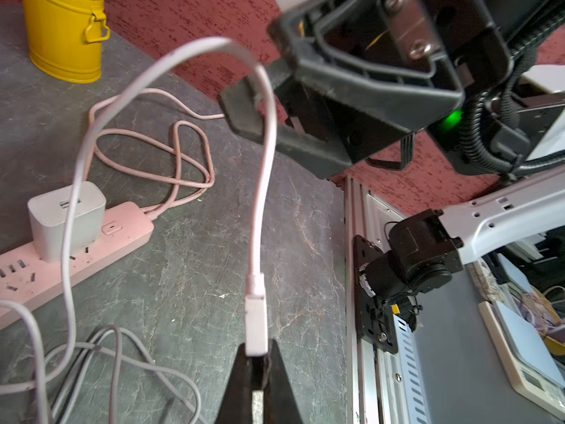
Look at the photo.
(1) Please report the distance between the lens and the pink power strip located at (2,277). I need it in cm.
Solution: 16.8 centimetres
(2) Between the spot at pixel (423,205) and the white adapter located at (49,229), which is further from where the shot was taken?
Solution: the spot at pixel (423,205)
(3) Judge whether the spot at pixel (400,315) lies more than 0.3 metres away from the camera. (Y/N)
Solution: Y
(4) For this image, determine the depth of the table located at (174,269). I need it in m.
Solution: 0.276 metres
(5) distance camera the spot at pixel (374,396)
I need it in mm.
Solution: 329 millimetres
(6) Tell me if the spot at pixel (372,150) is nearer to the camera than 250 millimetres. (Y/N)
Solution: Y
